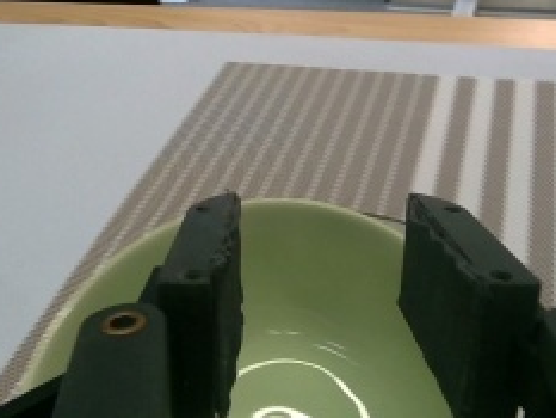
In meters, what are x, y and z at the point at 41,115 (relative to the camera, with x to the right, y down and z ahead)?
(-0.168, -0.066, 0.367)

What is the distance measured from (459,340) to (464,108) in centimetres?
25.2

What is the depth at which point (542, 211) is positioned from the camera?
0.801 feet

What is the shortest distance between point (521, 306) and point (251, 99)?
0.288 m

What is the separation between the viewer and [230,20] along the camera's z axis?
46.9 cm

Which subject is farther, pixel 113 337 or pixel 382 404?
pixel 382 404

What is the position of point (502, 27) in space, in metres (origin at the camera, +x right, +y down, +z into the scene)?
(0.171, -0.138, 0.392)

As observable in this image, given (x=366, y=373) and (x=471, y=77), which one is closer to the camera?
(x=366, y=373)

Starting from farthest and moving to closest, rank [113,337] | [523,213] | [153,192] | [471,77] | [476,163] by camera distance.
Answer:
[471,77] > [153,192] > [476,163] > [523,213] > [113,337]

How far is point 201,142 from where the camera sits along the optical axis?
1.047ft

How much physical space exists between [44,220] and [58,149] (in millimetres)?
66

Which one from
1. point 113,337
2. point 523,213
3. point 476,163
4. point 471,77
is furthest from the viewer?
point 471,77

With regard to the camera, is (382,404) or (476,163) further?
(476,163)

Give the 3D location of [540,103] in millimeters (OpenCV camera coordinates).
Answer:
(151, -61, 297)

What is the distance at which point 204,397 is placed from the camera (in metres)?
0.078

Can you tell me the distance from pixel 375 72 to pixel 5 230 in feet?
0.808

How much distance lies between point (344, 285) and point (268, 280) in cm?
2.9

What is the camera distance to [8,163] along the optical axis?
1.094 ft

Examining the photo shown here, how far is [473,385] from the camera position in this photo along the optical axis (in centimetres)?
7.6

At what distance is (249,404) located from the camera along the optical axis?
0.186m

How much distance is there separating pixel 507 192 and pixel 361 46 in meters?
0.165

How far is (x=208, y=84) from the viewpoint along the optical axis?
1.189 feet

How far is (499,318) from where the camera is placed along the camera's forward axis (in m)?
0.073
